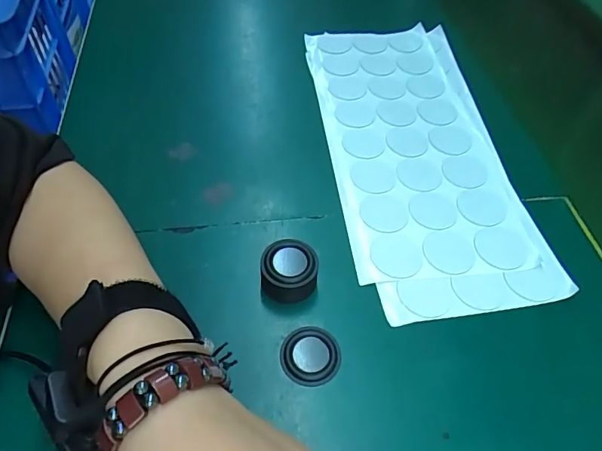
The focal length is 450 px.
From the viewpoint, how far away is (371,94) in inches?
16.96

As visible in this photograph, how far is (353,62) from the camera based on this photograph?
0.46m

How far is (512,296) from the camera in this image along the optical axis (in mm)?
314

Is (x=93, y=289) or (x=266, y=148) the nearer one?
(x=93, y=289)

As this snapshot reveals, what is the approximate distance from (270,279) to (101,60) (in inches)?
49.19

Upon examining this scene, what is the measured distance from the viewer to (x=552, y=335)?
300 millimetres

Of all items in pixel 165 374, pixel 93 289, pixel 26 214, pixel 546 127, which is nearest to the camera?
pixel 165 374

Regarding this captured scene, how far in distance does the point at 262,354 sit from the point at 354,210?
5.23 inches

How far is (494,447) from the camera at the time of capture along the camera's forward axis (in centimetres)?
26.0

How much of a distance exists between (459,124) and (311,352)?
10.16 inches

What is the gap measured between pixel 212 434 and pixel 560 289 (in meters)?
0.27

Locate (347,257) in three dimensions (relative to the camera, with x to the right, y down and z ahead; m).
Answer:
(0.035, 0.024, 0.332)

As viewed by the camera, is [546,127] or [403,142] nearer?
[403,142]

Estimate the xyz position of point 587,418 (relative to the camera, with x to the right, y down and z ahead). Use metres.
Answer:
(0.175, 0.117, 0.272)

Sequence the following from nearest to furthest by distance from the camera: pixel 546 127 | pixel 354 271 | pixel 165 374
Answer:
pixel 165 374, pixel 354 271, pixel 546 127

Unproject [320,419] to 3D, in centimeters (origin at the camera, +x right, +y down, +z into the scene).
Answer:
(1.1, 11.6, 26.5)

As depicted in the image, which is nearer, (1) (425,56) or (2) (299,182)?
(2) (299,182)

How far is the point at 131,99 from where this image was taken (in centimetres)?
142.8

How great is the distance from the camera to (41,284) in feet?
0.86

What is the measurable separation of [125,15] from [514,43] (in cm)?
82.7

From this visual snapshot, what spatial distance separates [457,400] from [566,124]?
0.74m

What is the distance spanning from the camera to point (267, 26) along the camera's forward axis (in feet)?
1.71

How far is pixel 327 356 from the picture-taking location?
0.29 metres
